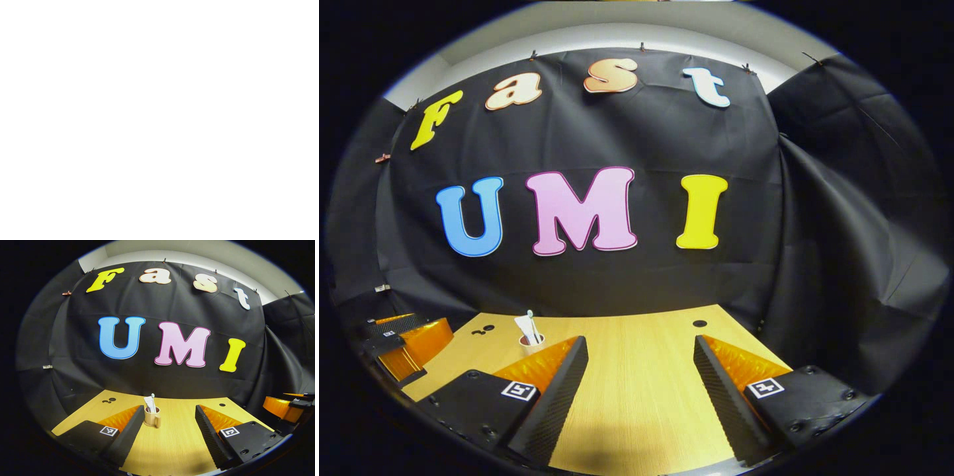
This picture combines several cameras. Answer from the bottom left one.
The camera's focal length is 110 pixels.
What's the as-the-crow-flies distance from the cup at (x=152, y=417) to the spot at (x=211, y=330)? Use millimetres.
Approximately 713 millimetres.
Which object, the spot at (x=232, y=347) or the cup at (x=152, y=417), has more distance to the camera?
The spot at (x=232, y=347).
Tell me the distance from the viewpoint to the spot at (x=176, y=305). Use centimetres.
Approximately 62.6 centimetres.
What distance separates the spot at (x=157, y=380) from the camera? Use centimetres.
Approximately 72.1 centimetres.
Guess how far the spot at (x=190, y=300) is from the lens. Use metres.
Approximately 0.614 metres.
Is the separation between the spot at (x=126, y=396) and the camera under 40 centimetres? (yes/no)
No.
